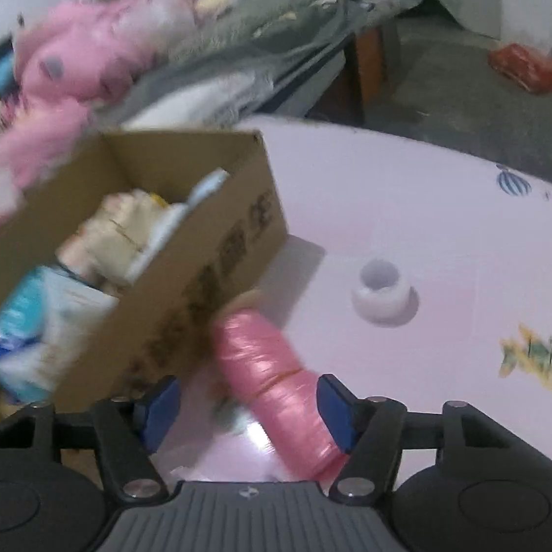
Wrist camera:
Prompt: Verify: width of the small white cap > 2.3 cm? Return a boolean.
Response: true

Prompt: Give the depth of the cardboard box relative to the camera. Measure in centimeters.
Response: 23.5 cm

